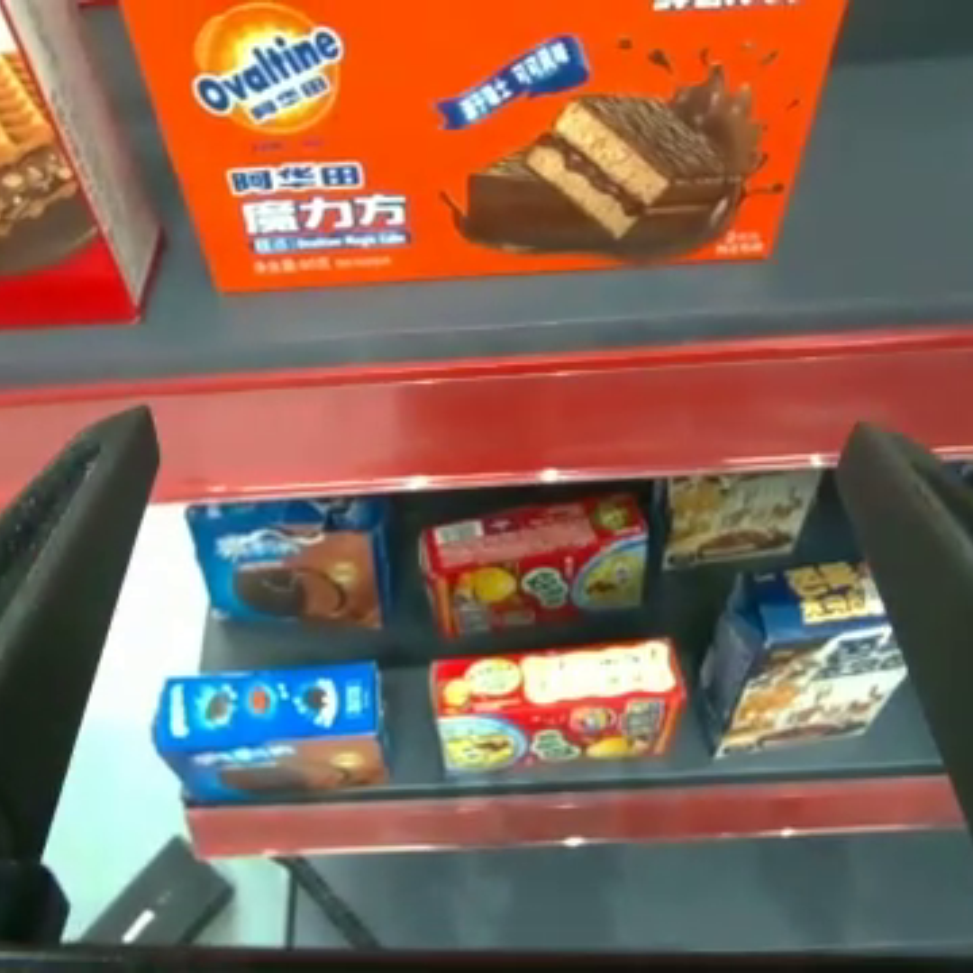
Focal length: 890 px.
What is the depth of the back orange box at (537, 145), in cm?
23.3
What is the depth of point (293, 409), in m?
0.26
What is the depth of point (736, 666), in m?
0.50
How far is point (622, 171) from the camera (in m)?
0.24
